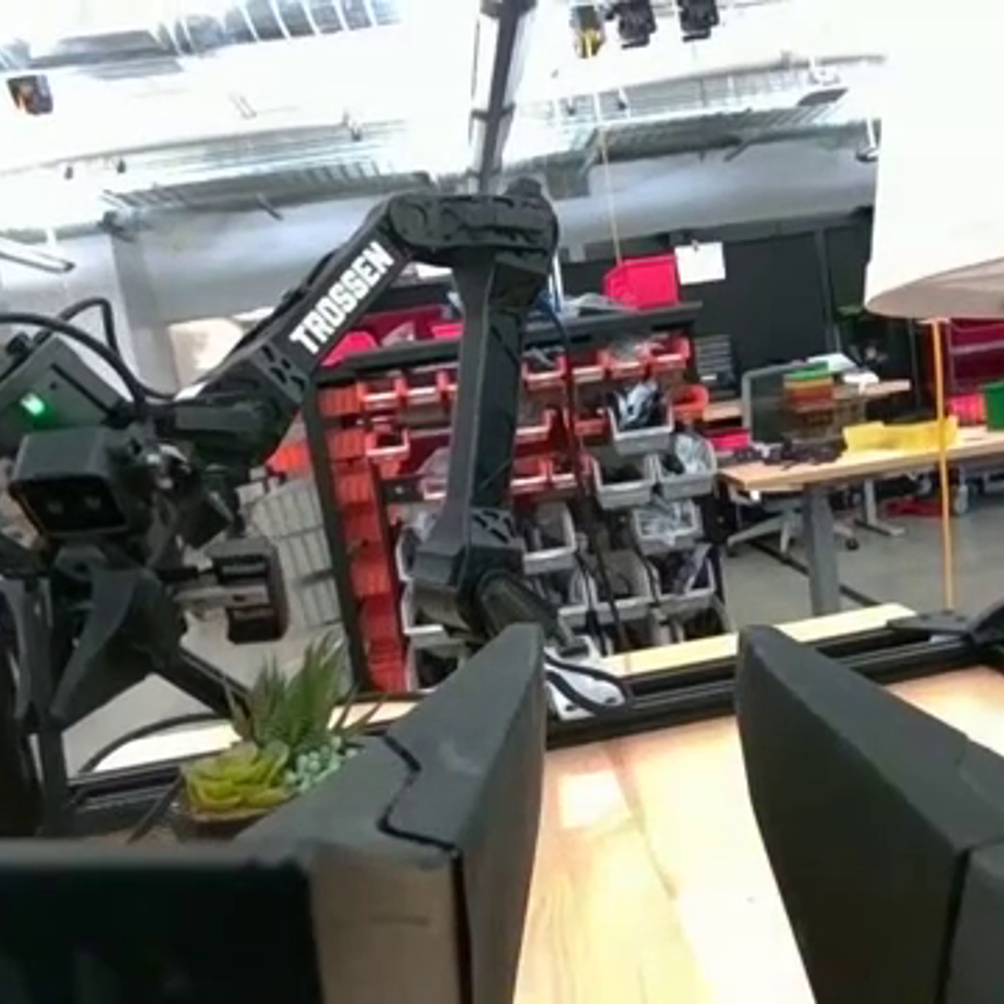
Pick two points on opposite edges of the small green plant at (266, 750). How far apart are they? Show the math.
Physical size ≈ 11.7 cm
Endpoints: (198, 819), (343, 674)
Apparent size = √((343 - 198)² + (819 - 674)²) = 205 px
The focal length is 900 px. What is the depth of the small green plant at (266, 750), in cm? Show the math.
Distance = focal length × physical size / apparent size = 900 × 11.7 / 205 = 51.4 cm
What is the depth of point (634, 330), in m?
2.234
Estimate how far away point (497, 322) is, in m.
0.663
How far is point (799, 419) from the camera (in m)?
2.750
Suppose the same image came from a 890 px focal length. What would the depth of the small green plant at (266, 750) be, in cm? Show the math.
Distance = focal length × physical size / apparent size = 890 × 11.7 / 205 = 50.8 cm
